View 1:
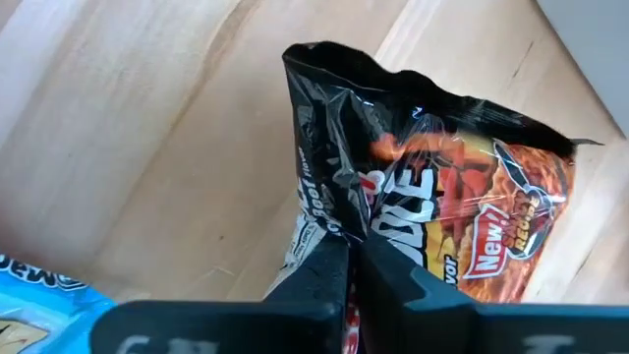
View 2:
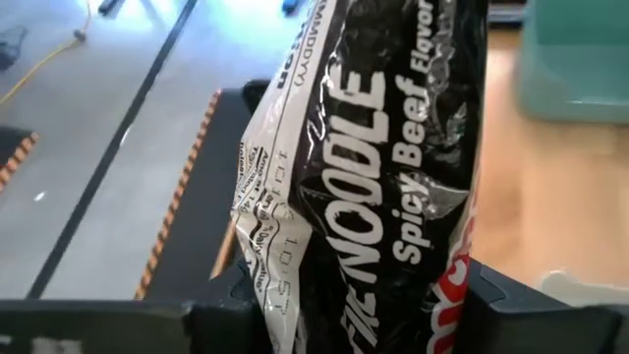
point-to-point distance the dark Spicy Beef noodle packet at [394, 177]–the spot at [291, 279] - 27mm.
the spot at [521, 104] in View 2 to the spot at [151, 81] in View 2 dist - 1942mm.
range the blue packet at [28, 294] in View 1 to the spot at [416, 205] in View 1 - 114mm.
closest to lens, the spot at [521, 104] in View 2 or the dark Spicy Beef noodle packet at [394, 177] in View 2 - The dark Spicy Beef noodle packet at [394, 177] in View 2.
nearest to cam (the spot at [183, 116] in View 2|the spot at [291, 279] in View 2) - The spot at [291, 279] in View 2.
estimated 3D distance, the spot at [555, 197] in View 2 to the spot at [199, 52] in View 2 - 1969mm.
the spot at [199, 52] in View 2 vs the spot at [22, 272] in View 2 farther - The spot at [199, 52] in View 2.
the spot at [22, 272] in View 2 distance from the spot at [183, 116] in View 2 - 997mm.
